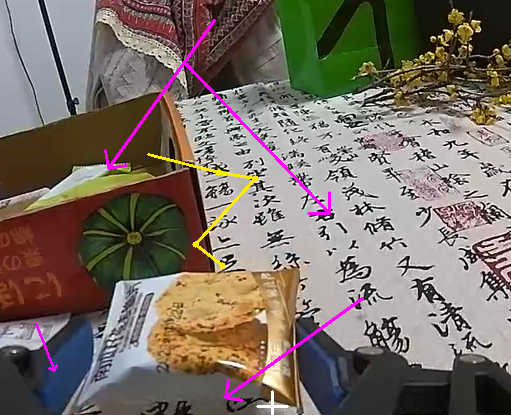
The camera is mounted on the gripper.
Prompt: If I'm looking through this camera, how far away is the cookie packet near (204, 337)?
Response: 13 centimeters

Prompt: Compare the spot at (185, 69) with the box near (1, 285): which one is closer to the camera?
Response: the box near (1, 285)

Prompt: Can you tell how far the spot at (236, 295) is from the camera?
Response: 14 centimeters

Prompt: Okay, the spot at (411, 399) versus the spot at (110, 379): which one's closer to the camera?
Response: the spot at (411, 399)

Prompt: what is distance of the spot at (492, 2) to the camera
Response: 48 centimeters

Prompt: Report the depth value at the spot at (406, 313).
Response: 21 centimeters

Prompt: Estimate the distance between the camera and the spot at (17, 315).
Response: 24 centimeters

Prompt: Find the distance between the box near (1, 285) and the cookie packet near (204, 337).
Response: 16 centimeters

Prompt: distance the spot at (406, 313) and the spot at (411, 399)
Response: 13 centimeters

